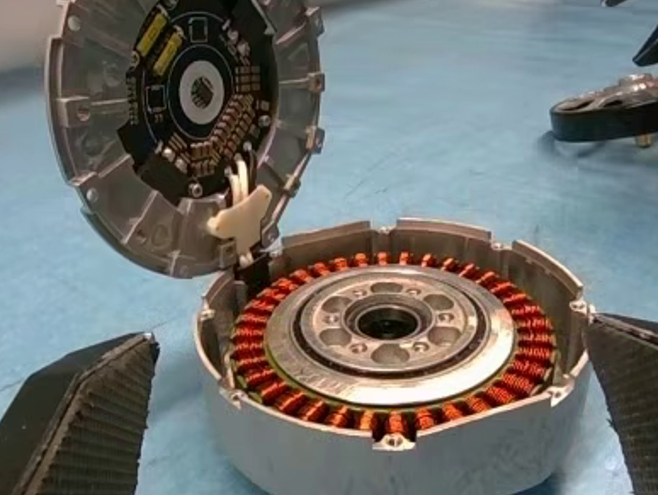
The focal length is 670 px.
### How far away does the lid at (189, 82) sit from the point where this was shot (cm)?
It's roughly 16.0 cm from the lens.

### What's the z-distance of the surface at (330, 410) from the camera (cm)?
That's 14.0 cm.

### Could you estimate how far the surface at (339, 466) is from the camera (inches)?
The camera is 4.9 in from the surface at (339, 466).

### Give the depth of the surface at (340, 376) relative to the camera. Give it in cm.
14.5 cm from the camera.

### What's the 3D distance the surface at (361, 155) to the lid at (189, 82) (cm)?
About 18.7 cm.

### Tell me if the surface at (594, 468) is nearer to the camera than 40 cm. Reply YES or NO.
YES

